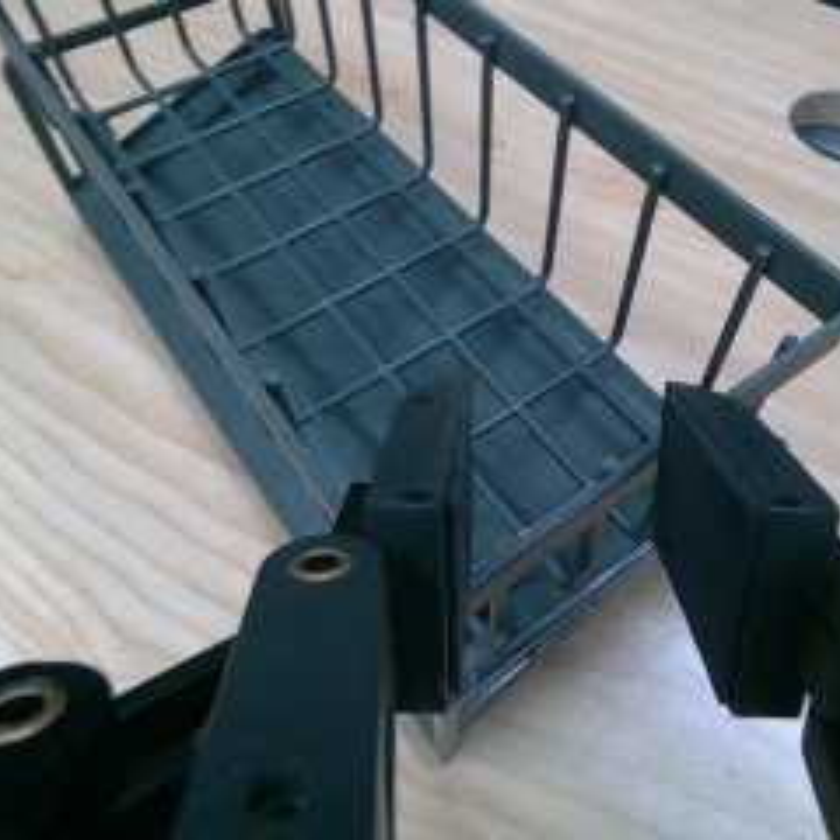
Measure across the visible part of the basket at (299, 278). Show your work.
Real size ≈ 14.0 cm
Edges: (197, 389), (614, 106)
Apparent size = √((614 - 197)² + (389 - 106)²) = 504 px
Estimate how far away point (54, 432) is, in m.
0.23
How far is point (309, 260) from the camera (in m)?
0.26
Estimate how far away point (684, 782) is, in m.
0.18
